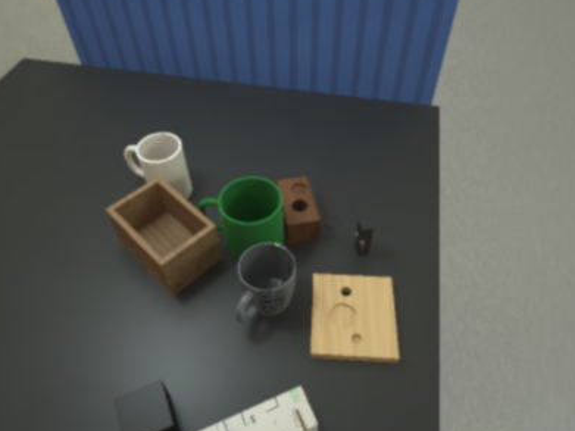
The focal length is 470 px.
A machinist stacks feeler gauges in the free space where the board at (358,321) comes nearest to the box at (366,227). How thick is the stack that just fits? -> 40 millimetres
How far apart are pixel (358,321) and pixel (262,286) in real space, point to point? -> 135 millimetres
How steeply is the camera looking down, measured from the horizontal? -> 50 degrees
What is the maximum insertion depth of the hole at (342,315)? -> 5 millimetres
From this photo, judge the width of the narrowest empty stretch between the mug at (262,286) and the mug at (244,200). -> 15 millimetres
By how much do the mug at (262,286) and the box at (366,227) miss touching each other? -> 104 millimetres
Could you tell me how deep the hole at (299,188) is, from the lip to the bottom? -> 5 millimetres
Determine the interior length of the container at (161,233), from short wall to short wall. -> 115 millimetres
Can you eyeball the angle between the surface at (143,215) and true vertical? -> 1 degree
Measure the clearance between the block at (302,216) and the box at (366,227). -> 51 millimetres
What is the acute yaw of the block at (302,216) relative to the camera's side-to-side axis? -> 79 degrees
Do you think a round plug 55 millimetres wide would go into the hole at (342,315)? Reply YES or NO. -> NO
